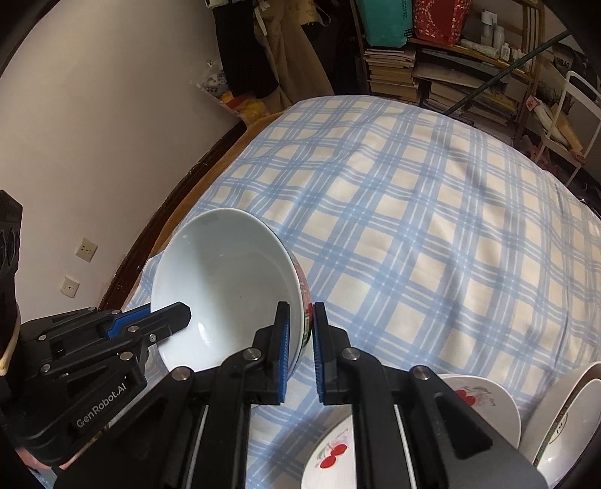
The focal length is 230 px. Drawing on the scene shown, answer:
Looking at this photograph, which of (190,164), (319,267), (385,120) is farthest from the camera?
(190,164)

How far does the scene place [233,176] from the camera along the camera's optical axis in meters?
0.335

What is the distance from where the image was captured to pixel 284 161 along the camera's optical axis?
30.8 centimetres

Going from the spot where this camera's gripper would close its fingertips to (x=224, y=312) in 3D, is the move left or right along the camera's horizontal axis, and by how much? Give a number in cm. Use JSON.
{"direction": "left", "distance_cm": 5.4}

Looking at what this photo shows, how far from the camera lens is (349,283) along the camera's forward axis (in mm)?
199

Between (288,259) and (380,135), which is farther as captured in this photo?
(380,135)

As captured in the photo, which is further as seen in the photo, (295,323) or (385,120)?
(385,120)

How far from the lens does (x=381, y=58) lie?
594 millimetres

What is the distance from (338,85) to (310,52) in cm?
22.3

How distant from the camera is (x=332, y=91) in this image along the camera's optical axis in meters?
0.784

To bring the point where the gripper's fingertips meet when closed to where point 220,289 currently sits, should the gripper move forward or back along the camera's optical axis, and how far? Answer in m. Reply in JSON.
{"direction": "forward", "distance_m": 0.026}

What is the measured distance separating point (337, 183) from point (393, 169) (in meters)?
0.073

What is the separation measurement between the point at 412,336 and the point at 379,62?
2.989ft

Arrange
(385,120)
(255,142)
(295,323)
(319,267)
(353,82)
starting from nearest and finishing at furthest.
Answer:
(295,323), (319,267), (385,120), (255,142), (353,82)

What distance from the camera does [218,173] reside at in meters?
0.434

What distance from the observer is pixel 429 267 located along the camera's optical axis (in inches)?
7.40

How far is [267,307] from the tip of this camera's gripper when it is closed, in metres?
0.028

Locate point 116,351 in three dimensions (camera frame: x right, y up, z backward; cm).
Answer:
(-9.0, -5.0, -7.9)

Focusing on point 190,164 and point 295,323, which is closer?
point 295,323

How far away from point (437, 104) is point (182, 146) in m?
1.108

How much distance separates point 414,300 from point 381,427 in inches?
6.30

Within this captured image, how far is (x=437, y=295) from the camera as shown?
0.581 ft

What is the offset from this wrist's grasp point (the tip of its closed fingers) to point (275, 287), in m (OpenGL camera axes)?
(-0.016, 0.013, -0.012)

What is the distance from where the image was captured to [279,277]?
139 mm

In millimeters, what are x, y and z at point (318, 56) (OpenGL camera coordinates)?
(79, 794, -711)

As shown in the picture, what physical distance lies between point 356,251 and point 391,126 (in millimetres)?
210

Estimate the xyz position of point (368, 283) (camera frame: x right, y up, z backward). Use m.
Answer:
(0.060, -0.030, -0.195)
